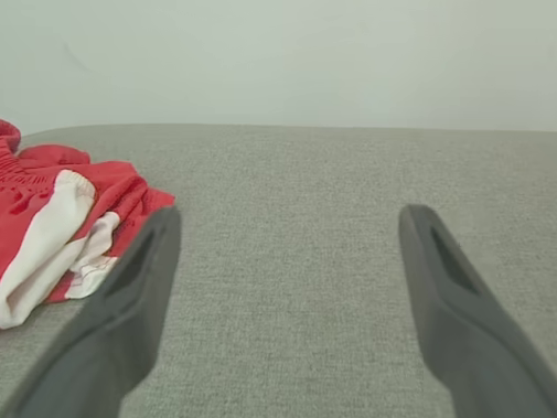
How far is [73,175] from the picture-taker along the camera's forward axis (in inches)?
13.06

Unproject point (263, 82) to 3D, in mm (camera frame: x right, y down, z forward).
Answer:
(-18, -150, 634)

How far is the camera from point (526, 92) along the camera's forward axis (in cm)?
61.9

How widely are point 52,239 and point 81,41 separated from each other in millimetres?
422

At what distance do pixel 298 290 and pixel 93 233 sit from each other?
0.12 meters

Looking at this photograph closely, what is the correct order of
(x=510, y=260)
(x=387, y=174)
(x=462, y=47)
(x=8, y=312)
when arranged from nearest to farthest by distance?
(x=8, y=312) < (x=510, y=260) < (x=387, y=174) < (x=462, y=47)

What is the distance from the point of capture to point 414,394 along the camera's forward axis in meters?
0.23

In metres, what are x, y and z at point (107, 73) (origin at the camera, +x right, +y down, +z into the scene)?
(-0.205, -0.163, 0.641)

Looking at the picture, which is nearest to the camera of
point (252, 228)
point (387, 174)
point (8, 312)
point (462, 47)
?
point (8, 312)

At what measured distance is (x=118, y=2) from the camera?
23.66 inches

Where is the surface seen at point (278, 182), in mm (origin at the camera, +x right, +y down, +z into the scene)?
(0, -19, 379)

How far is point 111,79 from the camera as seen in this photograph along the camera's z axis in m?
0.65

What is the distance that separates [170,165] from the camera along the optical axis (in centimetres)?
41.3

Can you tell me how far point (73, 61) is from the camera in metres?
0.64

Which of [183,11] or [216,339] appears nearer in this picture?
[216,339]

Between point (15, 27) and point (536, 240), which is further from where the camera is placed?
point (15, 27)

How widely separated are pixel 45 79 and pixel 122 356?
0.65m

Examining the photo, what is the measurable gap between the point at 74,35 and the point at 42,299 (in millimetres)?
445

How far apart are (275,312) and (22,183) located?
0.18 metres

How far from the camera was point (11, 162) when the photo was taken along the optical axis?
355mm

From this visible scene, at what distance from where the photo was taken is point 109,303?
0.278 feet

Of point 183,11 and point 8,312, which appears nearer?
point 8,312

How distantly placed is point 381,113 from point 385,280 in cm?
39.7
